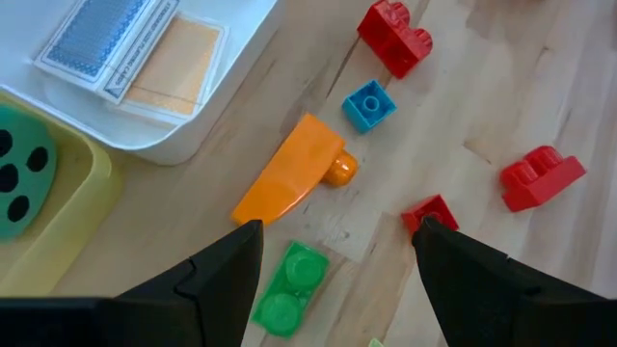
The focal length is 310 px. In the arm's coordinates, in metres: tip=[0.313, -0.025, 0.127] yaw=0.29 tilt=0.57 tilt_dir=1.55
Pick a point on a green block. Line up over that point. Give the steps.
Green block: pixel (296, 280)
Going straight down, the gripper lands at: (291, 233)
Gap right in the picture: about -0.001 m
Gap up in the picture: about -0.031 m
Picture right, in the arm's axes = (cos(yaw), sin(yaw)) = (cos(0.29), sin(0.29)) = (0.958, 0.286)
Picture up, in the arm's axes = (-sin(yaw), cos(yaw)) = (-0.286, 0.958)
Move = gap right * picture right + gap up * picture up = -0.001 * (0.958, 0.286) + (-0.031) * (-0.286, 0.958) = (0.008, -0.030) m
New position = tip + move = (0.313, -0.025) + (0.008, -0.030) = (0.321, -0.055) m
Distance to move = sqrt(0.008^2 + (-0.030)^2) = 0.031 m
Already lined up (within 0.02 m)? 0.031 >= 0.02, so no
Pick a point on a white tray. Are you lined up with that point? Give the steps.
White tray: pixel (166, 145)
Going straight down, the gripper lands at: (291, 233)
Gap right in the picture: about -0.080 m
Gap up in the picture: about 0.049 m
Picture right, in the arm's axes = (cos(yaw), sin(yaw)) = (cos(0.29), sin(0.29)) = (0.958, 0.286)
Picture up, in the arm's axes = (-sin(yaw), cos(yaw)) = (-0.286, 0.958)
Move = gap right * picture right + gap up * picture up = -0.080 * (0.958, 0.286) + 0.049 * (-0.286, 0.958) = (-0.091, 0.024) m
New position = tip + move = (0.313, -0.025) + (-0.091, 0.024) = (0.222, -0.001) m
Distance to move = sqrt((-0.091)^2 + 0.024^2) = 0.094 m
Lined up (within 0.02 m)? 0.094 >= 0.02, so no
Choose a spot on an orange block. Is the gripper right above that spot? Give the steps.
Orange block: pixel (311, 160)
Going straight down, the gripper lands at: (291, 233)
Gap right in the picture: about 0.010 m
Gap up in the picture: about 0.052 m
Picture right, in the arm's axes = (cos(yaw), sin(yaw)) = (cos(0.29), sin(0.29)) = (0.958, 0.286)
Picture up, in the arm's axes = (-sin(yaw), cos(yaw)) = (-0.286, 0.958)
Move = gap right * picture right + gap up * picture up = 0.010 * (0.958, 0.286) + 0.052 * (-0.286, 0.958) = (-0.005, 0.053) m
New position = tip + move = (0.313, -0.025) + (-0.005, 0.053) = (0.308, 0.028) m
Distance to move = sqrt((-0.005)^2 + 0.053^2) = 0.053 m
Lined up (within 0.02 m)? 0.053 >= 0.02, so no
